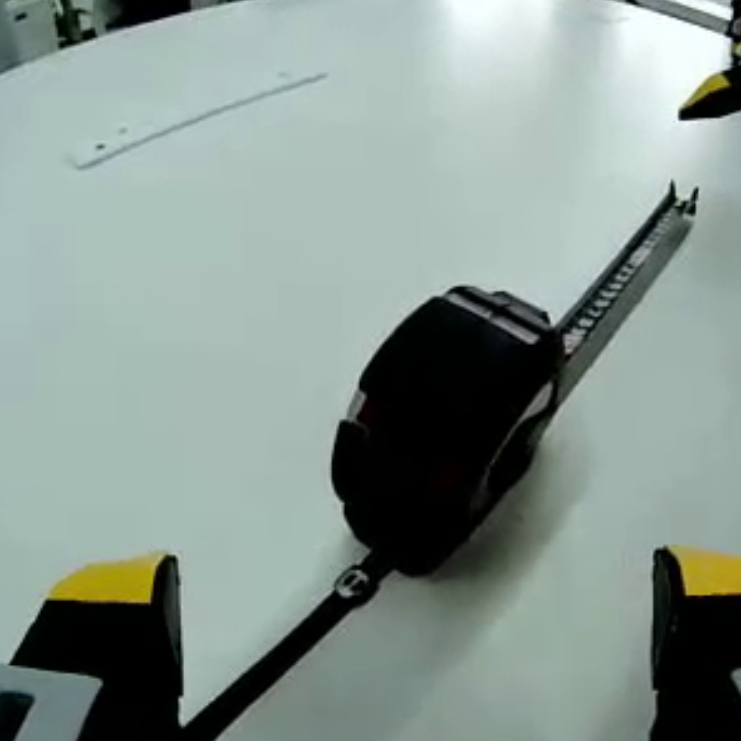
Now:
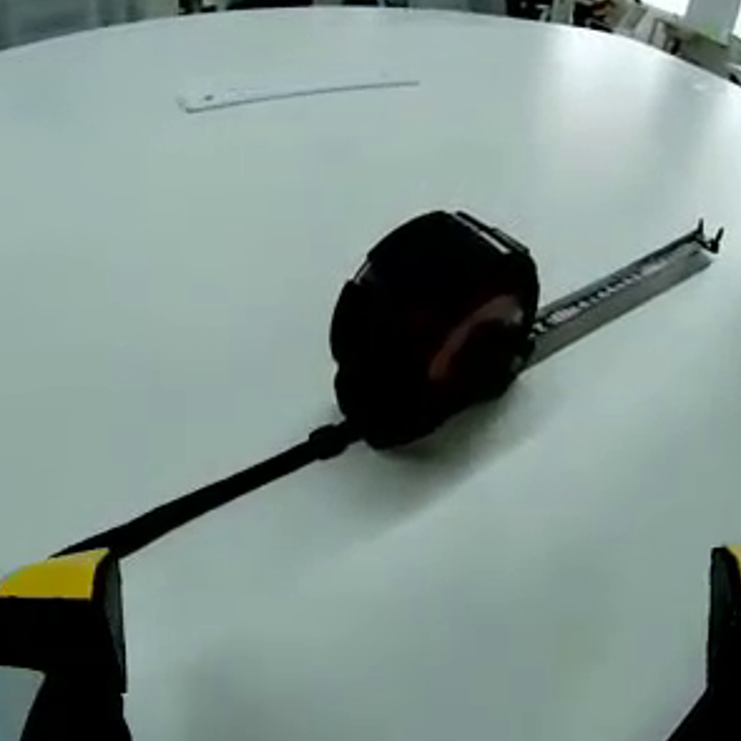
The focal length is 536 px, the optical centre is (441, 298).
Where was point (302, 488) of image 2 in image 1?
[345, 645]
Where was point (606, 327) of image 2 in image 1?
[616, 337]
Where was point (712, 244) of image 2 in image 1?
[689, 207]
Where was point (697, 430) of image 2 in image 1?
[736, 439]
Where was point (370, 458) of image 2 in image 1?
[412, 587]
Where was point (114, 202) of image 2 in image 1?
[20, 312]
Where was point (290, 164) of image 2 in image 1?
[206, 213]
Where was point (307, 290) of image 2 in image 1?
[270, 383]
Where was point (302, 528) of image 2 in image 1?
[366, 695]
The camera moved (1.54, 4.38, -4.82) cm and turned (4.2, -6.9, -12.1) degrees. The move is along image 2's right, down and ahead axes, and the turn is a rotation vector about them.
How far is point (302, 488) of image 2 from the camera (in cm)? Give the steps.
Match in image 1: (345, 645)
Lens distortion: too large to triangulate
Depth by eye ≈ 18.6 cm
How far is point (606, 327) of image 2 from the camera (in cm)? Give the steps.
Match in image 1: (616, 337)
Lens distortion: small
With the camera's turn undone = (616, 337) rotated by (-4.2, 6.9, 12.1) degrees = (675, 425)
Shift in y = 425 - 327 = 98 px
Pixels from centre = 425 - 298 = 127 px
Depth = (focal length * move down - pixels from centre * move ahead) / shift = (536 * 4.38 - 127 * (-4.82)) / 98 = (2347.68 - (-612.14)) / 98 = 2959.82 / 98 = 30.2 cm
